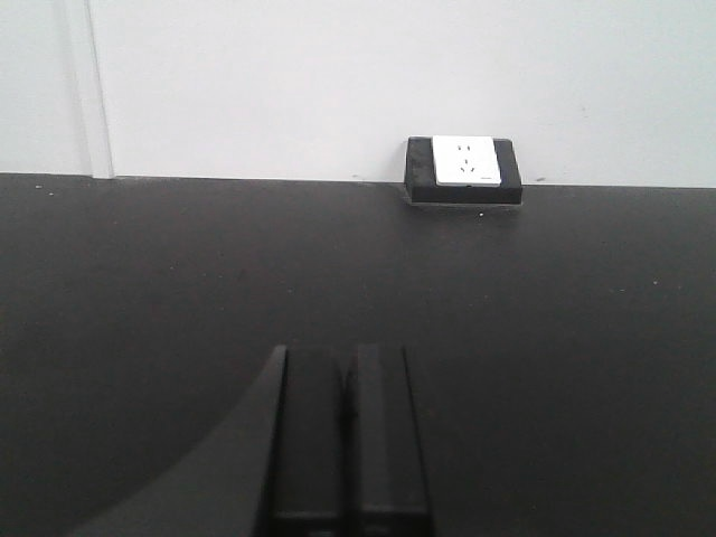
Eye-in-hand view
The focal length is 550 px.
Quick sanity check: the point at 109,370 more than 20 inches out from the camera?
no
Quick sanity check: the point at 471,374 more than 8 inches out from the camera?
yes
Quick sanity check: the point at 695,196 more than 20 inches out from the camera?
yes
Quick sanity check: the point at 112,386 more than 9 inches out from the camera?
yes
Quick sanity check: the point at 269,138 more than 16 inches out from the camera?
yes
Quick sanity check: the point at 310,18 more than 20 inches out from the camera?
yes
